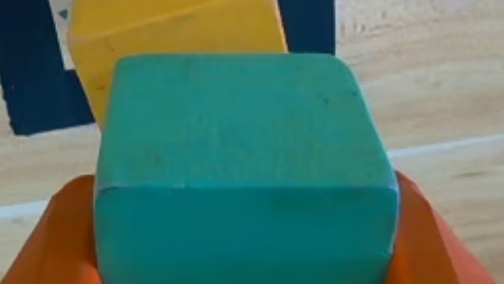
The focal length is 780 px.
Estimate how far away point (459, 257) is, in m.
0.111
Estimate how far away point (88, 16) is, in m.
0.150
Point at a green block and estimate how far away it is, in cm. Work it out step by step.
Pixel: (247, 189)
Edge pixels: (96, 224), (395, 224)
Apparent size = 395 - 96 = 299 px
Actual size ≈ 4.1 cm
Distance from the camera = focal length * actual size / apparent size = 780 * 4.1 / 299 = 10.7 cm
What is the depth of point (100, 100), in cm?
15.0
